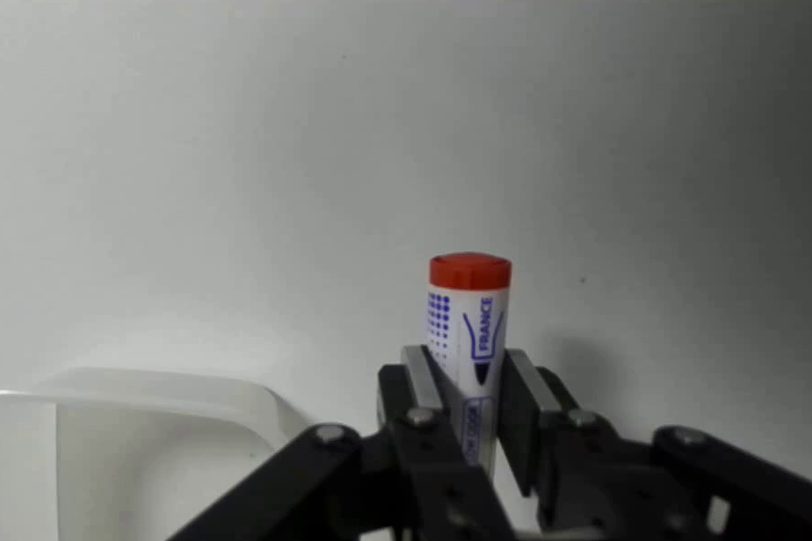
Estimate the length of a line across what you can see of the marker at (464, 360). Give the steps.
Real size ≈ 1.6 cm
Edge pixels: (434, 358), (500, 363)
Size in pixels = √((500 - 434)² + (363 - 358)²) = 66 px
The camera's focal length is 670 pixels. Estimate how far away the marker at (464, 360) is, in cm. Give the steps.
Depth = focal length · real size / size in pixels = 670 · 1.6 / 66 = 16.2 cm
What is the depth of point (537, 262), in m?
0.227
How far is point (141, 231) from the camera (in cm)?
22.2
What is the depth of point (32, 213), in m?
0.220
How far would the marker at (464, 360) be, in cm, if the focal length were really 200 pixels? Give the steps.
Depth = focal length · real size / size in pixels = 200 · 1.6 / 66 = 4.8 cm
